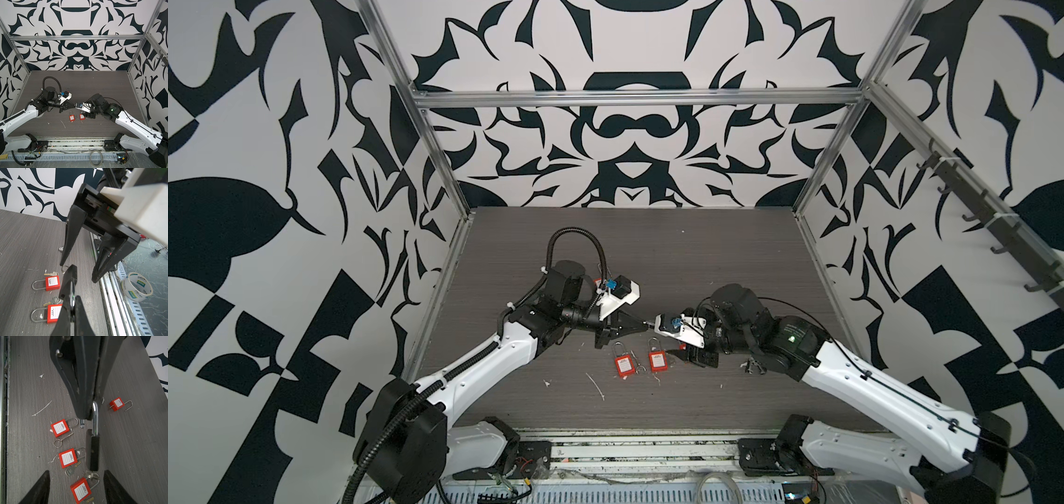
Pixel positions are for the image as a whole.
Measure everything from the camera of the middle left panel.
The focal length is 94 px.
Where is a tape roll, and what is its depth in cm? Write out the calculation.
Pixel: (127, 284)
Endpoints: (127, 296), (146, 278)
Size in the image = √((146 - 127)² + (296 - 278)²) = 26 px
Real size ≈ 9.9 cm
Distance = focal length · real size / size in the image = 94 · 9.9 / 26 = 35.8 cm
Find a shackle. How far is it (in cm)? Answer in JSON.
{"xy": [72, 299], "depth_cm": 8.3}
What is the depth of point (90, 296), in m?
0.326
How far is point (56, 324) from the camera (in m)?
0.061
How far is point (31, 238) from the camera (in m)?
0.468
